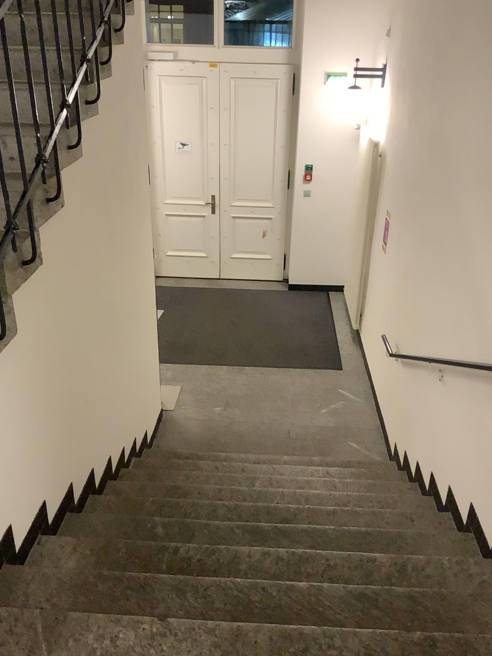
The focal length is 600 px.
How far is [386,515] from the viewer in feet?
10.1

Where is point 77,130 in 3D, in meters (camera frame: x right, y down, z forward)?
(-0.73, -0.86, 2.60)

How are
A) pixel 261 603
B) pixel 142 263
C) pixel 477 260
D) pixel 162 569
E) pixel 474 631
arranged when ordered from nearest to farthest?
1. pixel 474 631
2. pixel 261 603
3. pixel 162 569
4. pixel 477 260
5. pixel 142 263

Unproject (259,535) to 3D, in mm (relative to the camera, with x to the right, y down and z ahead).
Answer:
(58, 930, 2729)

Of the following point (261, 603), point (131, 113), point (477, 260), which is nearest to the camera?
point (261, 603)

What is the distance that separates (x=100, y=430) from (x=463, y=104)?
2670mm

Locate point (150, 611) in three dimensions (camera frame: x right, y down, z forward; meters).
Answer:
(-0.30, 0.89, 1.93)

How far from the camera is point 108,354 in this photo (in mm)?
3537

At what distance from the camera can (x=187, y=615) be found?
1935 millimetres

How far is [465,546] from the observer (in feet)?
8.59

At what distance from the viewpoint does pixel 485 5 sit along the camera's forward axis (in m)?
2.83

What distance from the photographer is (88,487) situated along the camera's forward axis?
328cm

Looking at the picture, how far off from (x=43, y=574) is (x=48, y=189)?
1438 mm

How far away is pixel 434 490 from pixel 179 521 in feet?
4.99

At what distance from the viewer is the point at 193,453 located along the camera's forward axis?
4.46 metres

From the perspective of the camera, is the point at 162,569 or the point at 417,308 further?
the point at 417,308

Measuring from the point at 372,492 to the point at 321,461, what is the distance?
2.68 ft

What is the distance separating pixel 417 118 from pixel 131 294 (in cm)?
232

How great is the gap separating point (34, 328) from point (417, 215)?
2.75 m

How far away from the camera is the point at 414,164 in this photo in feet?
13.7

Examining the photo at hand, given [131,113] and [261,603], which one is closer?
[261,603]

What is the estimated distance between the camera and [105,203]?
3273 mm

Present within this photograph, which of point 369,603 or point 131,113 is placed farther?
point 131,113
